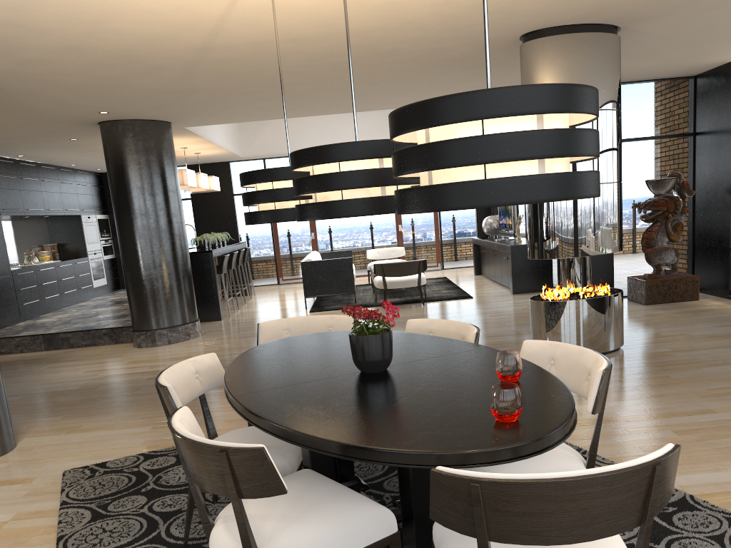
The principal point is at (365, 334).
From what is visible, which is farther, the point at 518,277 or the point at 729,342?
the point at 518,277

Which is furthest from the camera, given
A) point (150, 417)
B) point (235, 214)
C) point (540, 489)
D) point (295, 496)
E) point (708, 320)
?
point (235, 214)

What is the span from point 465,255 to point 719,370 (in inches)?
373

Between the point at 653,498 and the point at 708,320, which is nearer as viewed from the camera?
the point at 653,498

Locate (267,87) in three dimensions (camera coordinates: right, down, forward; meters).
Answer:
(-0.99, -2.48, 6.33)

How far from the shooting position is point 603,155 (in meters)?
5.24

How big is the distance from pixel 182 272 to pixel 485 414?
22.0ft

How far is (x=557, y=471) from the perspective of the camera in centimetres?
238

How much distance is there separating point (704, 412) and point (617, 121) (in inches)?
103

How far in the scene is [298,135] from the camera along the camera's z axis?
12909 mm

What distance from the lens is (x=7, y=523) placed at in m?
3.30

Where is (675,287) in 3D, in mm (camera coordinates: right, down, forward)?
(3790, -568, 7701)

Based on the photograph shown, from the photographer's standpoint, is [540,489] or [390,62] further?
[390,62]

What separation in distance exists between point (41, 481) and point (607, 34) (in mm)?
5292

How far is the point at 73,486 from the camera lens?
366 centimetres

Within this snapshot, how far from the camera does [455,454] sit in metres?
1.72

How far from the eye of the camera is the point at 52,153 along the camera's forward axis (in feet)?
31.9

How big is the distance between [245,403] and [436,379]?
736mm

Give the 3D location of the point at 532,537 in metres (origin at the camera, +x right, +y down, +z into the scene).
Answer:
(0.40, 0.49, 1.51)

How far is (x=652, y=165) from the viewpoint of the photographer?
322 inches

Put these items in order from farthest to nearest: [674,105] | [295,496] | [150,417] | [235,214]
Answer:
[235,214] > [674,105] > [150,417] > [295,496]

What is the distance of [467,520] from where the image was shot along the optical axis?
1.54 metres

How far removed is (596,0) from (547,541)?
13.9ft
